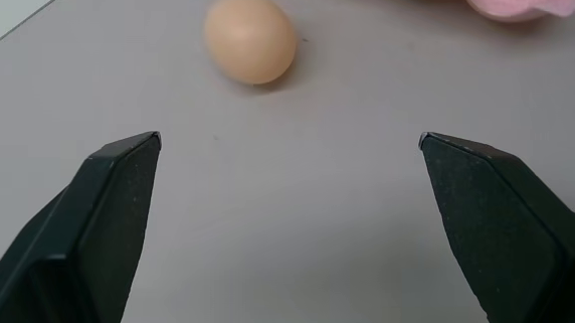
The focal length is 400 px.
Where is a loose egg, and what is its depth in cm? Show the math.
Position in the image: (248, 38)
Endpoints: (213, 2), (283, 72)
Apparent span = √((283 − 213)² + (72 − 2)²) = 99 px
True span ≈ 4.5 cm
Depth = focal length × true span / apparent span = 400 × 4.5 / 99 = 18.2 cm
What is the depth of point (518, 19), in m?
0.150
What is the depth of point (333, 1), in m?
0.198
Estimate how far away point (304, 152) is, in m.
0.163
